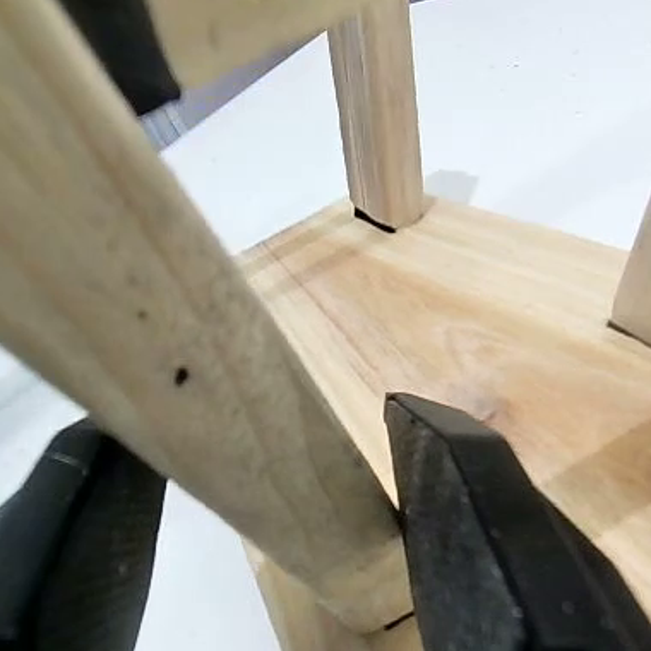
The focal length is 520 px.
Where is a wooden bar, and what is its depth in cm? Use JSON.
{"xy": [374, 41], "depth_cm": 21.0}
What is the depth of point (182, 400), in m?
0.062
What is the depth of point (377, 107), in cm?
22.5
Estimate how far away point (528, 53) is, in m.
0.354
